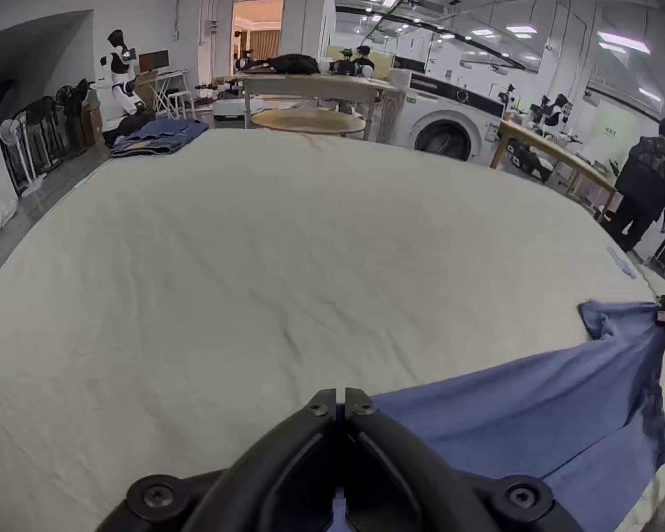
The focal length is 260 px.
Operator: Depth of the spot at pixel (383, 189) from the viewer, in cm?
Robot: Depth: 51.5 cm.
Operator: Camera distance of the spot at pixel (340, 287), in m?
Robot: I'd say 0.301 m.
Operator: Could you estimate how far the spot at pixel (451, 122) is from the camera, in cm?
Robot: Maybe 116.7 cm.
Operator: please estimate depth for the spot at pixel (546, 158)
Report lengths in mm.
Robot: Roughly 3085 mm from the viewpoint.
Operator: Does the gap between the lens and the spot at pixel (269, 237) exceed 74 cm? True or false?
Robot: false
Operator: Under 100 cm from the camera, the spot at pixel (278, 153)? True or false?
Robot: true
